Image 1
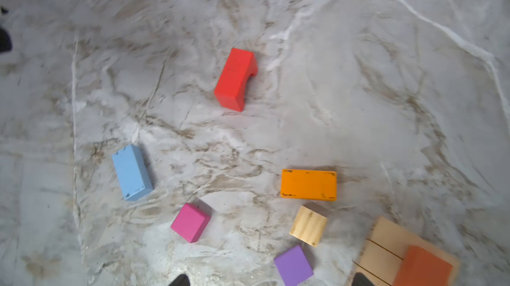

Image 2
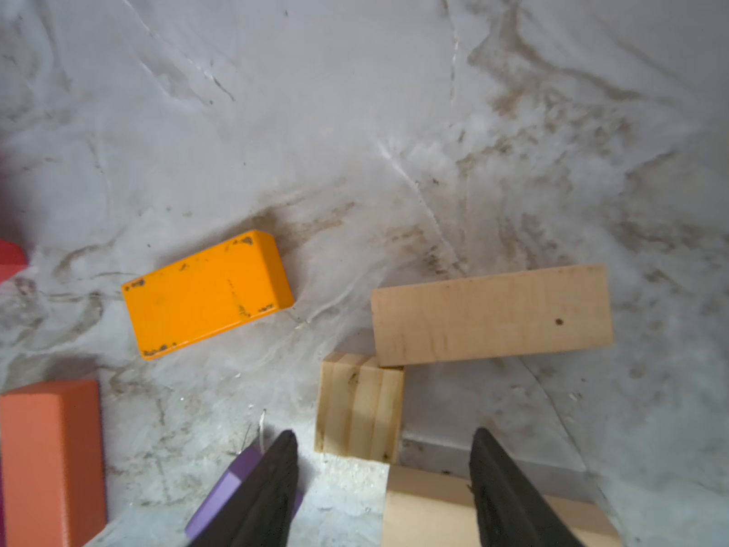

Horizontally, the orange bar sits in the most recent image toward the left.
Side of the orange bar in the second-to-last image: right.
